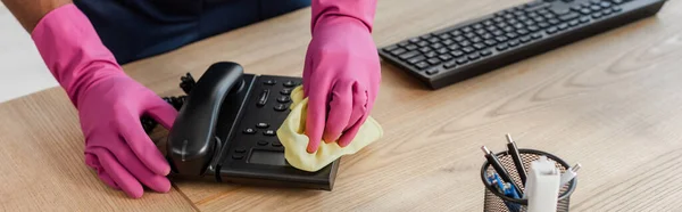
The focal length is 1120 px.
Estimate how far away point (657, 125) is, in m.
1.28
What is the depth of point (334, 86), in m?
1.23
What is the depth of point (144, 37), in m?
1.63
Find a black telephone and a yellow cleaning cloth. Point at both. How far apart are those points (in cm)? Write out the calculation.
Black telephone: at (235, 130), depth ≈ 127.3 cm
Yellow cleaning cloth: at (325, 149), depth ≈ 120.4 cm
Difference across the image ≈ 10.4 cm
Depth difference = 127.3 - 120.4 = 6.9 cm
Straight-line distance = √(difference across the image² + depth difference²) = √(10.4² + 6.9²) = 12.5 cm
